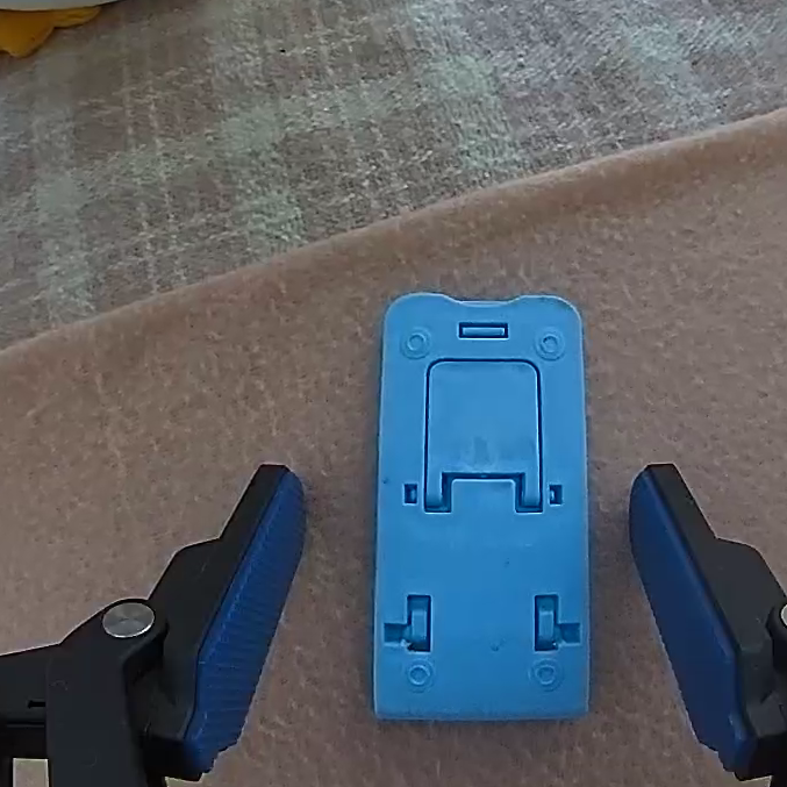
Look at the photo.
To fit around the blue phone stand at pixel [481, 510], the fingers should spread 1.4 inches.
